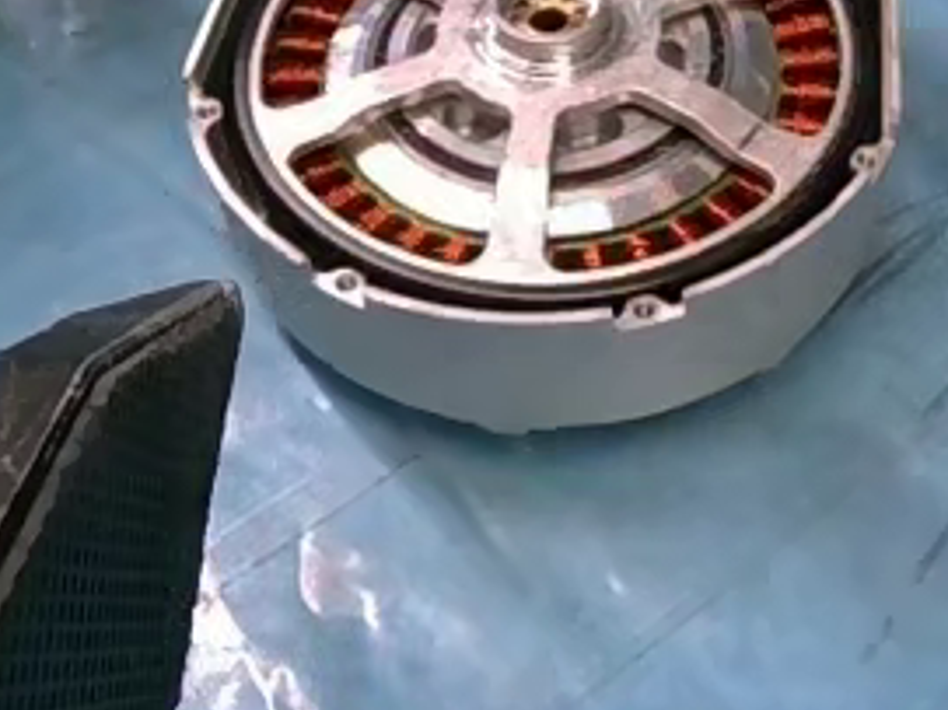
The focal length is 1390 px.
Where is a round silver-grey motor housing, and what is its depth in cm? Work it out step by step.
Location: (543, 82)
Edges: (197, 140), (896, 101)
Span in the image = √((896 − 197)² + (140 − 101)²) = 700 px
True span ≈ 8.8 cm
Depth = focal length × true span / span in the image = 1390 × 8.8 / 700 = 17.5 cm
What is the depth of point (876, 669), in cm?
15.9
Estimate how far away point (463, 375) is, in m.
0.17
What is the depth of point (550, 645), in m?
0.16
